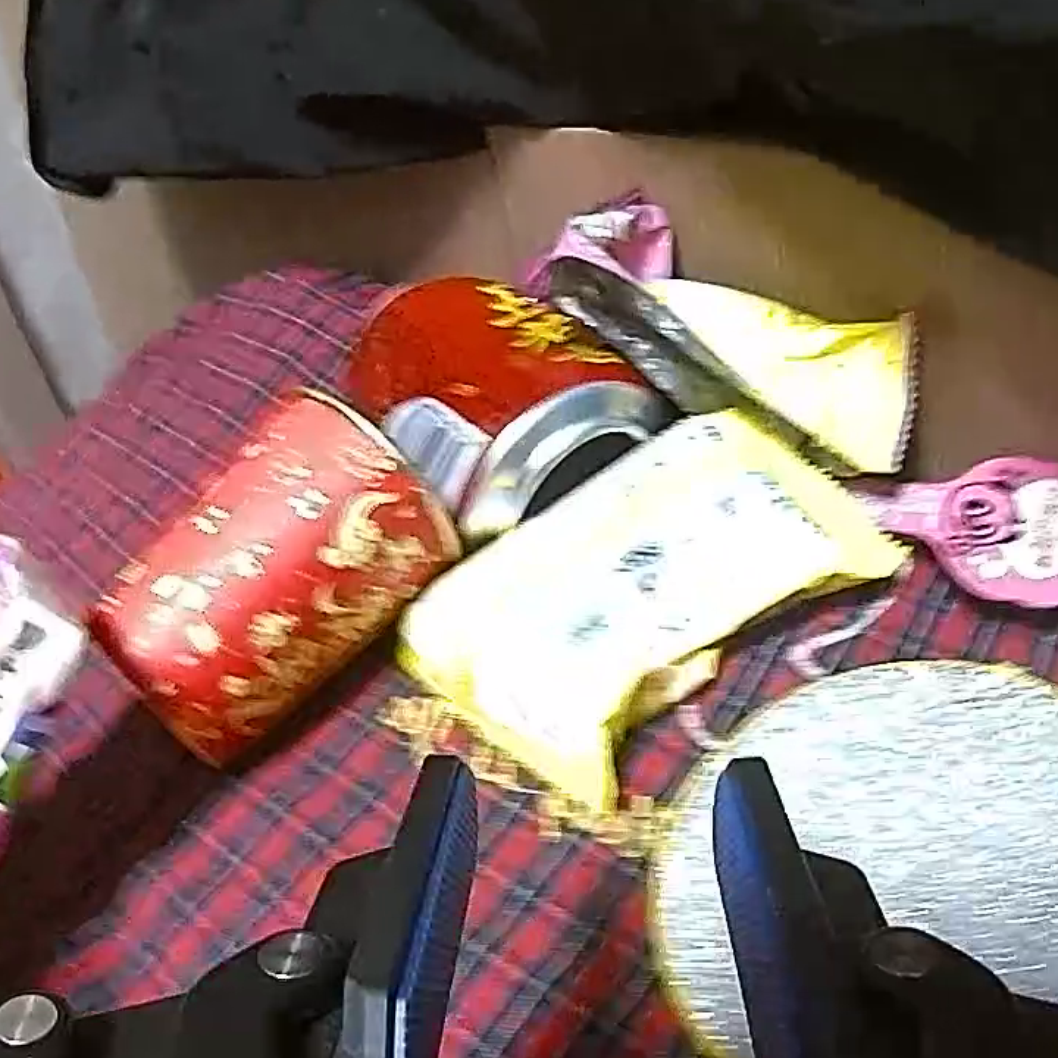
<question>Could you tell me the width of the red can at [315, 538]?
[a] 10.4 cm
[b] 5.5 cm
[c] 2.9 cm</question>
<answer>[b]</answer>
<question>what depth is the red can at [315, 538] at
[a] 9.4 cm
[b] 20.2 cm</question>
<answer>[b]</answer>
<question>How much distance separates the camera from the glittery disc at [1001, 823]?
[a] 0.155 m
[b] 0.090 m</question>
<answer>[a]</answer>
